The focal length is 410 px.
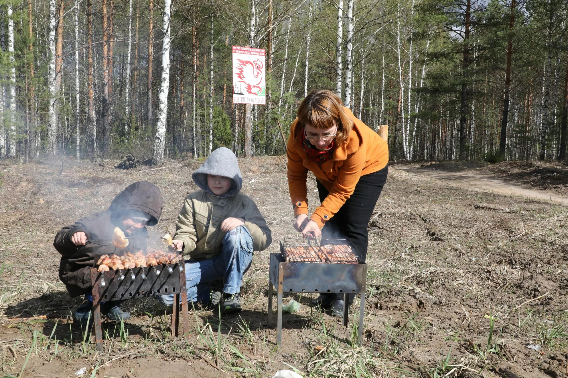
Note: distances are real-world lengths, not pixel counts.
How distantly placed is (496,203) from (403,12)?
63.4 ft

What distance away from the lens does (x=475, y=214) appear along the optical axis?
22.2 feet

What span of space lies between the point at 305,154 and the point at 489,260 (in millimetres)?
2968

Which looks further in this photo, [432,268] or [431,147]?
[431,147]

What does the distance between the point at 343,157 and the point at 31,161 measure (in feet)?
45.2

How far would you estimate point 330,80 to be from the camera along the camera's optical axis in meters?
29.0

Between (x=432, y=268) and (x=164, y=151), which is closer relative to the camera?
(x=432, y=268)

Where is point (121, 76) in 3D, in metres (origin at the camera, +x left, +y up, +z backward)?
(9.62, 6.67, -24.30)

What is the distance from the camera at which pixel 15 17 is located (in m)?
15.2

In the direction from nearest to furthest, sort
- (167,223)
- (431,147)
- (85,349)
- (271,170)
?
(85,349), (167,223), (271,170), (431,147)

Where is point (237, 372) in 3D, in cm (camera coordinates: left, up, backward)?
(26, -105, -234)

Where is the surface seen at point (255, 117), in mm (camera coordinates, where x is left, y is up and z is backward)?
(1493, 3793, -21656)

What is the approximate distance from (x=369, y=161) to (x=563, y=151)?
21.1m

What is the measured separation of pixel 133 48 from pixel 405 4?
17.0 meters

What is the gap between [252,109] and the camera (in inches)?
656

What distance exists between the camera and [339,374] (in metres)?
2.29

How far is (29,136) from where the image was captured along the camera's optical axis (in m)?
14.7

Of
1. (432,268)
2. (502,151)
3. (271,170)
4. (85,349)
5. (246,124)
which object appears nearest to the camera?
(85,349)

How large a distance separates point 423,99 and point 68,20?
779 inches

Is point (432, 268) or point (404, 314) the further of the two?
point (432, 268)

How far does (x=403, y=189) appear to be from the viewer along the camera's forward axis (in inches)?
412

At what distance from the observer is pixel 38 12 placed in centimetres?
2022

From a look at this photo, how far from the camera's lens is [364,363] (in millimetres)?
2424
